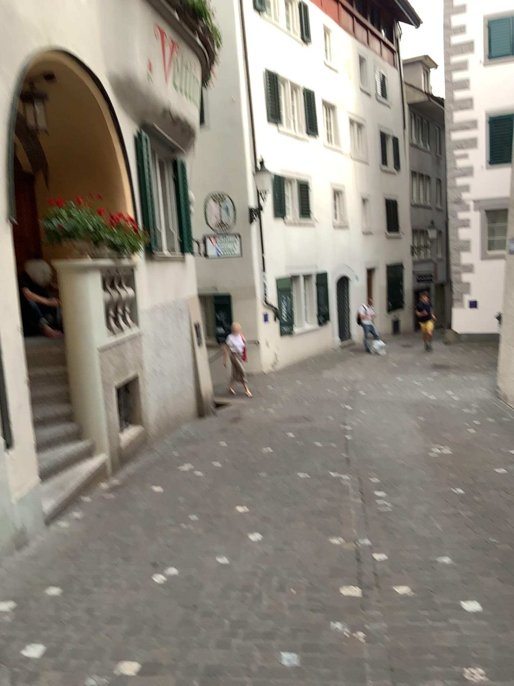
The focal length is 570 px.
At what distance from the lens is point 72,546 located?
161 inches

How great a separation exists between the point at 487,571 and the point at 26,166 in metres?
4.57

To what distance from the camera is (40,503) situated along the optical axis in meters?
4.55

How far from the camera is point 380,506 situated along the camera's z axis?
187 inches

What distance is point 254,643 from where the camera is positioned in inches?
111

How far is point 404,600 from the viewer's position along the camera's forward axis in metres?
3.20

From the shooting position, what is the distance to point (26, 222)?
4832 millimetres

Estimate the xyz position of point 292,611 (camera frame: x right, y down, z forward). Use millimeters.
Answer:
(185, 1476, 3135)

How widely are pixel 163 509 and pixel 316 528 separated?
1342 mm

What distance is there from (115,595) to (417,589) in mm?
1754

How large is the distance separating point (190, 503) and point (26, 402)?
1641 mm

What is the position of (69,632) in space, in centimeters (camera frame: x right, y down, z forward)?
(-96, 148, 292)

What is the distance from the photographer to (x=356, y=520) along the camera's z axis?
4.49 meters

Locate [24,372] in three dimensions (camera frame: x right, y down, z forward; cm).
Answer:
(-180, 24, 440)

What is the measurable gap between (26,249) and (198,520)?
8.89 feet

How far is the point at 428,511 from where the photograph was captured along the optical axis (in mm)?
4543

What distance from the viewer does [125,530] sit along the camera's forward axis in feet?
14.4
